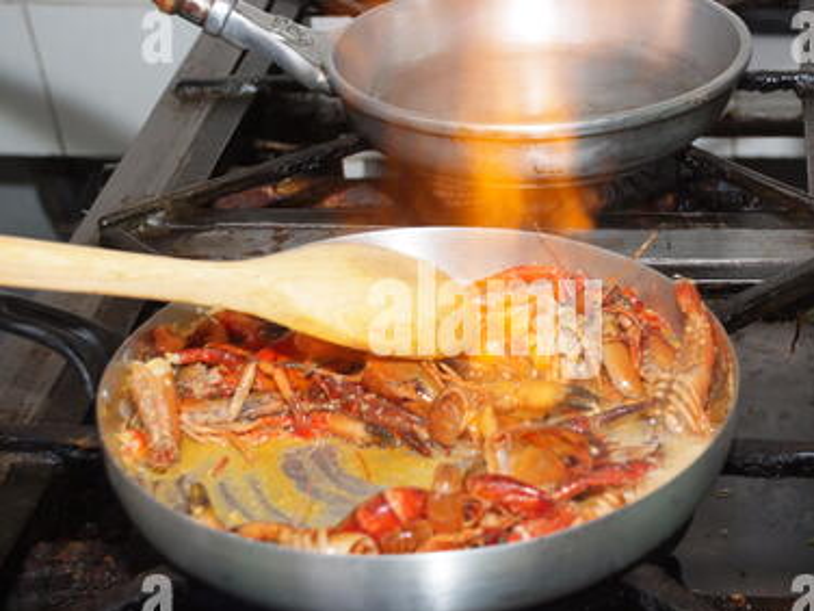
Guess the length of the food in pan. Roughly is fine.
26 centimeters
